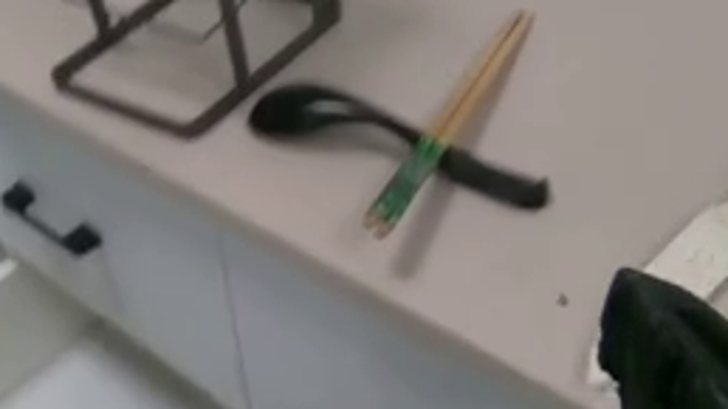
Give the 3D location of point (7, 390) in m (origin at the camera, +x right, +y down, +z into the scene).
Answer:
(-0.364, 0.190, 0.882)

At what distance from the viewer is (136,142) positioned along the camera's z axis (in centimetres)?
52.0

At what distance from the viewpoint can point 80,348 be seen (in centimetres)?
91.9

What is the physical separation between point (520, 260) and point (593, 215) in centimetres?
4.7

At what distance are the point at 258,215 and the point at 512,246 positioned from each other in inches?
4.87

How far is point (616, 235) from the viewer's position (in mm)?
452

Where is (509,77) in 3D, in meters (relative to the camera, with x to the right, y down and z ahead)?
(0.077, -0.068, 0.551)

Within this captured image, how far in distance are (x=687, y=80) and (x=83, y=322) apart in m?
0.635

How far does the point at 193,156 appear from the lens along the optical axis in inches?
19.96

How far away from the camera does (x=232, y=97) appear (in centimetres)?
53.3

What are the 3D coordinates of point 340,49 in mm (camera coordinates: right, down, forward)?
(-18, -92, 583)

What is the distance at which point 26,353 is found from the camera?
886 mm

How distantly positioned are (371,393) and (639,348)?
1.300 feet

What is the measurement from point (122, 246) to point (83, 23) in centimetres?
15.5

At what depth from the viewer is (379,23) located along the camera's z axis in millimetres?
602

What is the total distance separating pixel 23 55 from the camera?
0.597m

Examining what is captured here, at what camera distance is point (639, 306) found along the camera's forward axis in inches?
4.85
